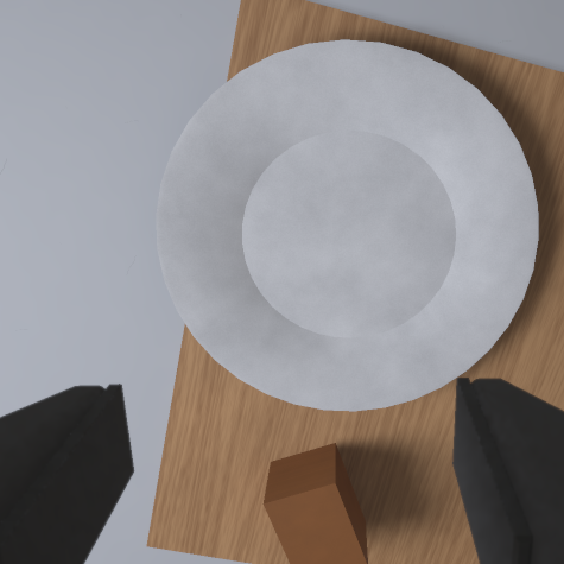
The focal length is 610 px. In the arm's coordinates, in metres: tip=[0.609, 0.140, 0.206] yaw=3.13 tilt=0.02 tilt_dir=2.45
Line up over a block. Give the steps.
Block: pixel (316, 509)
Spot straight below the gripper: (326, 165)
Gap right in the picture ≈ -0.011 m
Gap up in the picture ≈ -0.225 m
Picture right, in the arm's axes = (cos(yaw), sin(yaw)) = (cos(3.13), sin(3.13)) = (-1.000, 0.012)
Picture up, in the arm's axes = (-sin(yaw), cos(yaw)) = (-0.012, -1.000)
Move = gap right * picture right + gap up * picture up = -0.011 * (-1.000, 0.012) + (-0.225) * (-0.012, -1.000) = (0.014, 0.225) m
Target = tip + move = (0.609, 0.140) + (0.014, 0.225) = (0.623, 0.365) m
Length of the move = sqrt(0.014^2 + 0.225^2) = 0.225 m
Already lined up (within 0.02 m)? 0.225 >= 0.02, so no
